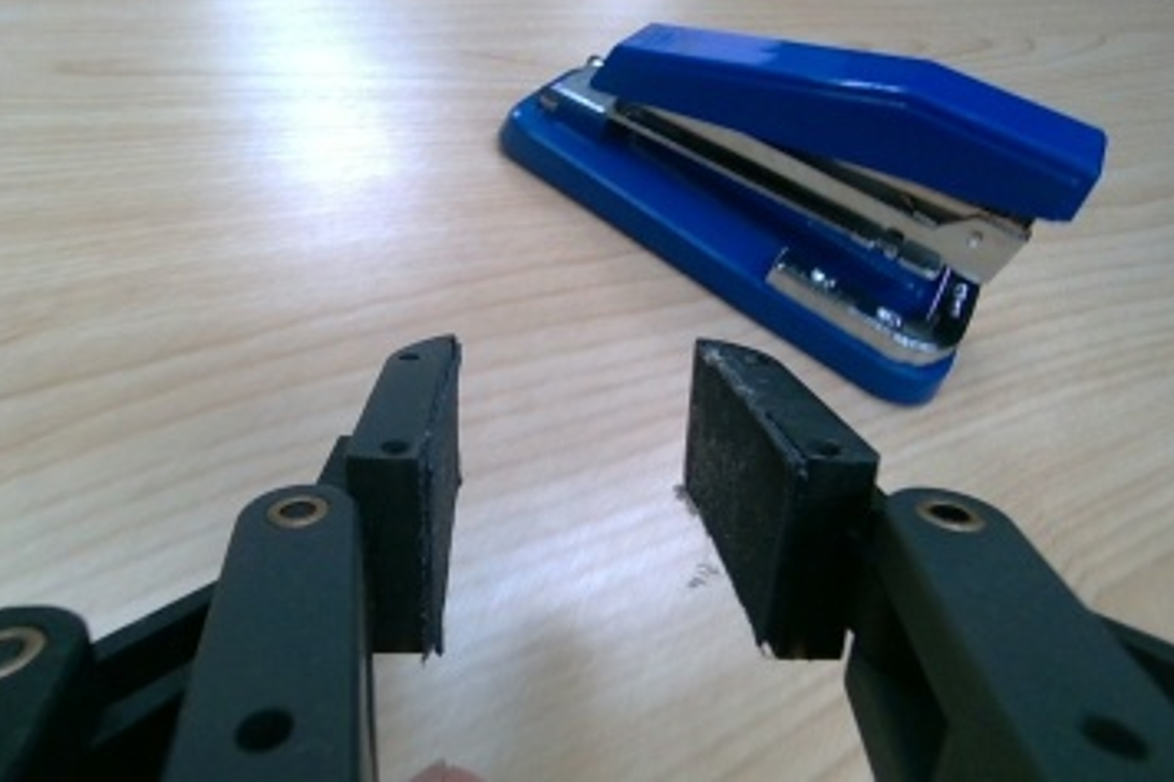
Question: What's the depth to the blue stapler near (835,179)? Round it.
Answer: About 7 inches.

